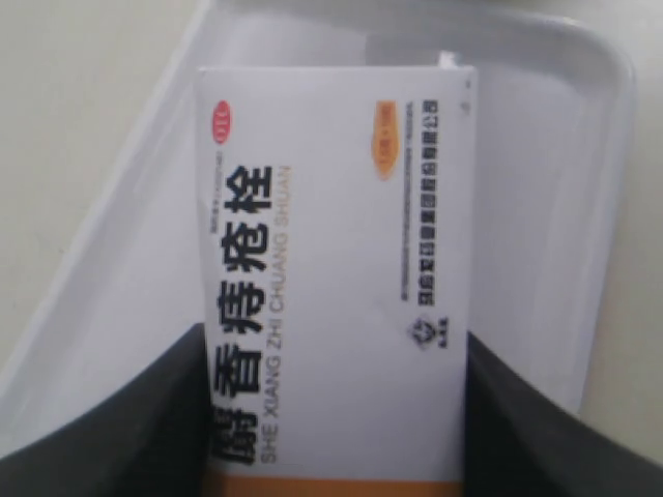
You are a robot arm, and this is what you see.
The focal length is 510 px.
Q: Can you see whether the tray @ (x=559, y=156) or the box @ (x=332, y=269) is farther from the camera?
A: The tray
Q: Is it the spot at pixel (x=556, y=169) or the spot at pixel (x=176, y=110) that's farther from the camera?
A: The spot at pixel (x=176, y=110)
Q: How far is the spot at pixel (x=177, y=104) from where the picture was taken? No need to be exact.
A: Around 24 centimetres
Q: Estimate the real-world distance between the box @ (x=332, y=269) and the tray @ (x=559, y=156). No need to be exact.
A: Around 16 centimetres
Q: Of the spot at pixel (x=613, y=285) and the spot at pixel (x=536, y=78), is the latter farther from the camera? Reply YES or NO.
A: YES
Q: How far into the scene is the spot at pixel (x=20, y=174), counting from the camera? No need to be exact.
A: Around 24 centimetres
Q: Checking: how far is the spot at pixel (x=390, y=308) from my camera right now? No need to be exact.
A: Around 9 centimetres
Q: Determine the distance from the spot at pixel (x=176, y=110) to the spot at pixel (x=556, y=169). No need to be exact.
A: Around 17 centimetres
